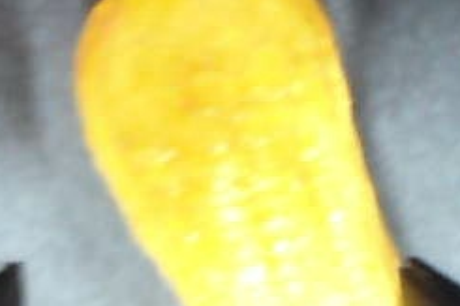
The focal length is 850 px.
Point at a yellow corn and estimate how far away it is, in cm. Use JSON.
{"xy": [213, 92], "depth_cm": 12.0}
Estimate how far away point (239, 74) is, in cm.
12.0
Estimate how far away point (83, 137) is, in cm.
16.0
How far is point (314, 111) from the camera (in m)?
0.12
